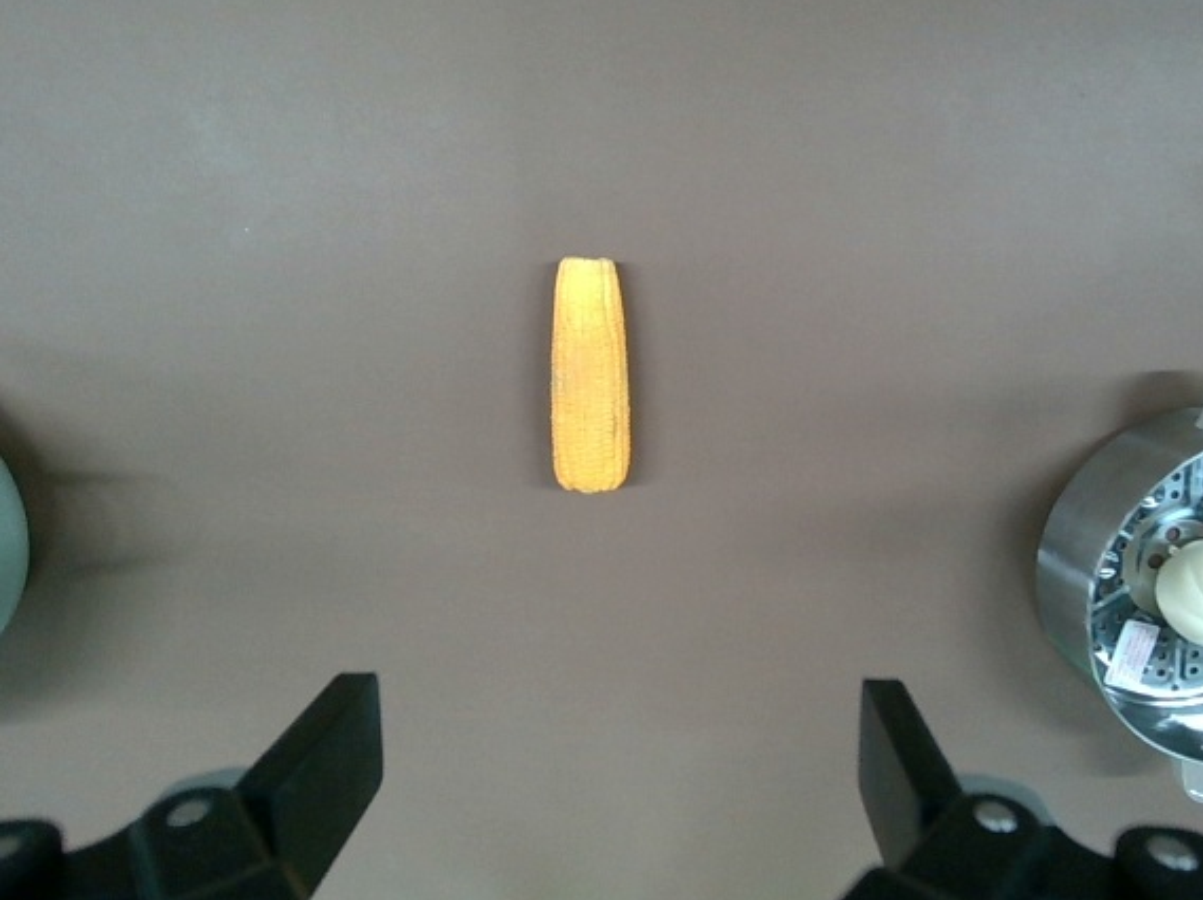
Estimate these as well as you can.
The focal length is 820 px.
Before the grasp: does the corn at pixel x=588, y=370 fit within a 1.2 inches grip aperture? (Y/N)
N

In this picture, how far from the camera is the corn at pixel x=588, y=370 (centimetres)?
About 51.9 centimetres

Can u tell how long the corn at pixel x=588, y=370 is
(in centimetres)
About 14.9 centimetres

